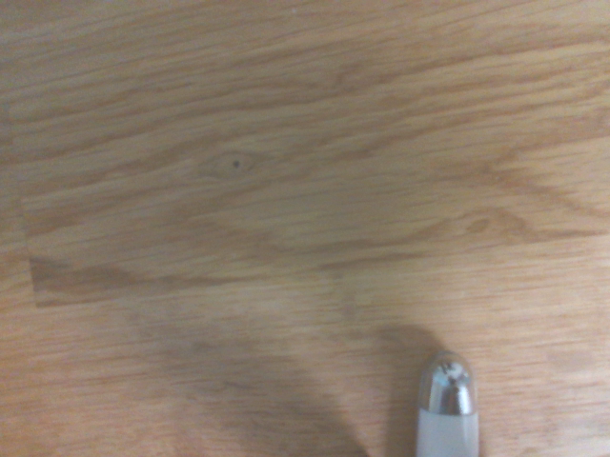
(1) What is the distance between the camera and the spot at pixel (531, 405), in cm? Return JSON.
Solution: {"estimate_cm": 15.3}
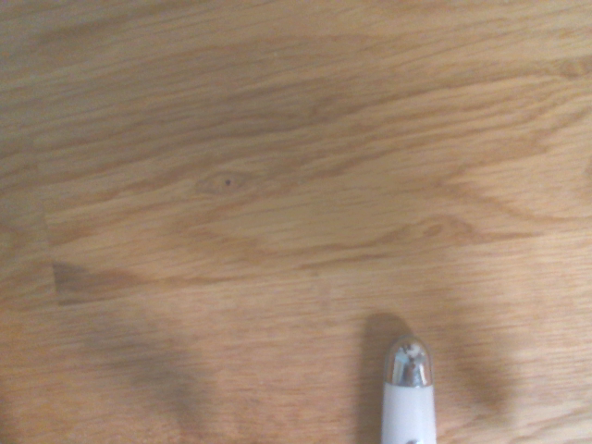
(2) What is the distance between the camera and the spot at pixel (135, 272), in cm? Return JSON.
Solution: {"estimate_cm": 17.7}
